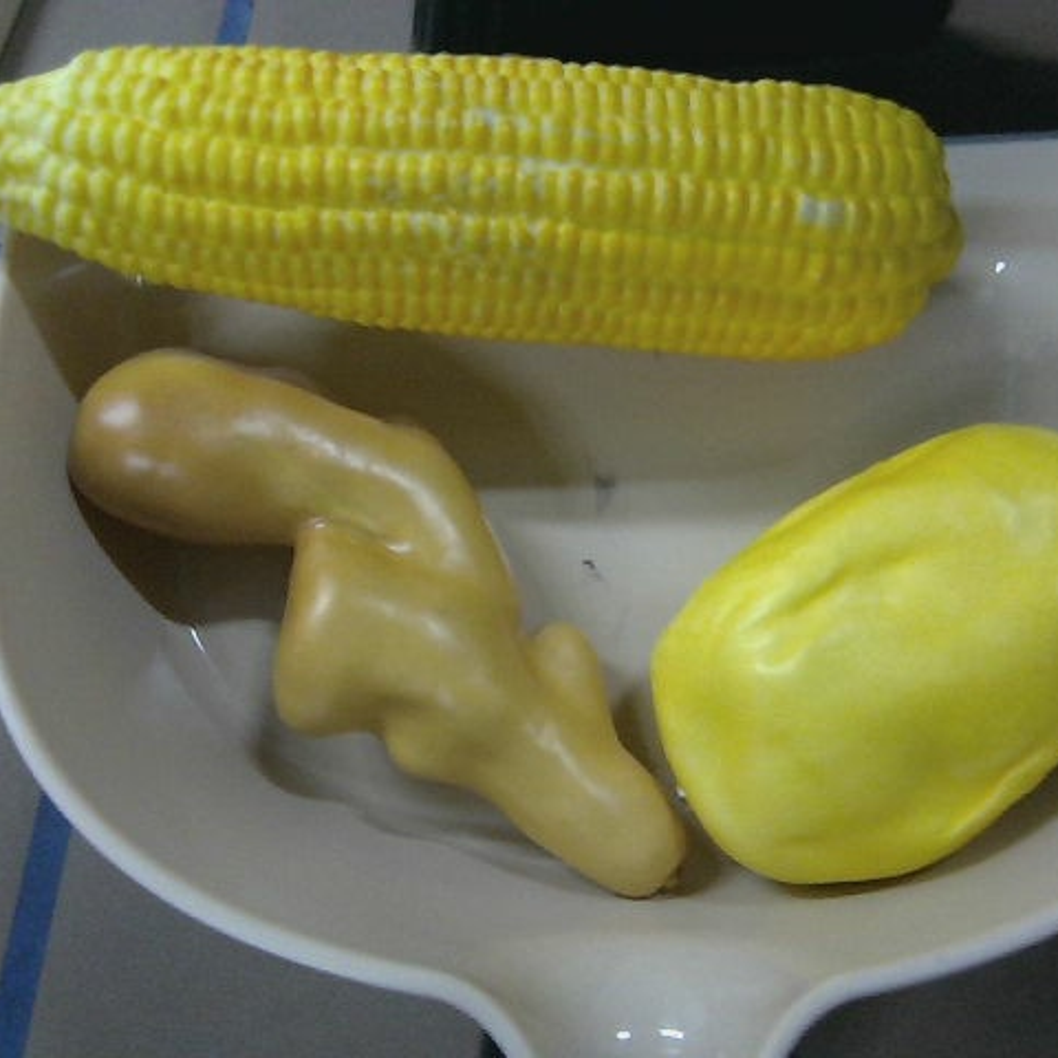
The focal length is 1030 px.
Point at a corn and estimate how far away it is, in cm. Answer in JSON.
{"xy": [474, 199], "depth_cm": 17.3}
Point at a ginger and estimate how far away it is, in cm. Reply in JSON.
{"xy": [386, 640], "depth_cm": 17.2}
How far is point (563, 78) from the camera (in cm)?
17.8
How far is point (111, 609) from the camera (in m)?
0.191
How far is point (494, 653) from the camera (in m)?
0.176
